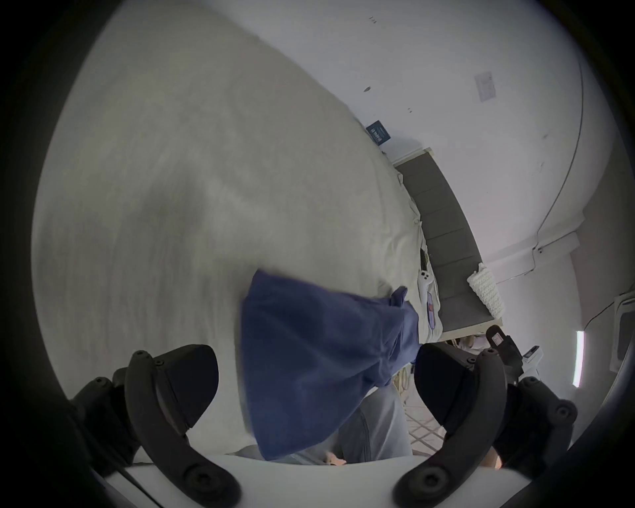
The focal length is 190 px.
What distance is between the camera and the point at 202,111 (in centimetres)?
14.5

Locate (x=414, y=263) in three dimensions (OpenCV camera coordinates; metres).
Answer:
(0.365, 0.035, 0.652)

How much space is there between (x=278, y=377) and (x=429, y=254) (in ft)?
3.141

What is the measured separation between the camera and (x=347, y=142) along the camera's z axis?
0.508 m

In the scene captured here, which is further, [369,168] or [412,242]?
[412,242]

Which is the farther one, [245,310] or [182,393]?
[245,310]

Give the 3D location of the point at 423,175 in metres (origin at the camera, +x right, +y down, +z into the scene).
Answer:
(0.675, -0.504, 1.008)

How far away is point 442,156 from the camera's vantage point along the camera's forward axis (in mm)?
1146

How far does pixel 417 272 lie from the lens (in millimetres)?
664

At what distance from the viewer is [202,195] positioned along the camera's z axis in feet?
0.442

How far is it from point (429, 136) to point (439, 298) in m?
1.101

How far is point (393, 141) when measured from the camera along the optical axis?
42.74 inches

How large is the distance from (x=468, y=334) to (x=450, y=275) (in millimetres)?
305

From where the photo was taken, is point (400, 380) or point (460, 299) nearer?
point (460, 299)

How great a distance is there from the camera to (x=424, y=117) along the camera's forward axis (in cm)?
87.6

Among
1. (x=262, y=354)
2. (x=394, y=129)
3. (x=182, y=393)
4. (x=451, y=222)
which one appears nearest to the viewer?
(x=182, y=393)

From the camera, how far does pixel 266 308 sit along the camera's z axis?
0.477 ft

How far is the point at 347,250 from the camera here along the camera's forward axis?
0.297 meters

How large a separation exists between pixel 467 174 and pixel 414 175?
831mm

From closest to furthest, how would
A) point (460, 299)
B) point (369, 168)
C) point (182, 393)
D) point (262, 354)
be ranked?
point (182, 393), point (262, 354), point (369, 168), point (460, 299)

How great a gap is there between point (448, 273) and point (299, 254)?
0.866 metres

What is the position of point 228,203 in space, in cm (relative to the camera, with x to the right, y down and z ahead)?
(-8.1, -4.6, 15.4)

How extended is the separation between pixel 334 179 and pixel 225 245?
0.869 ft
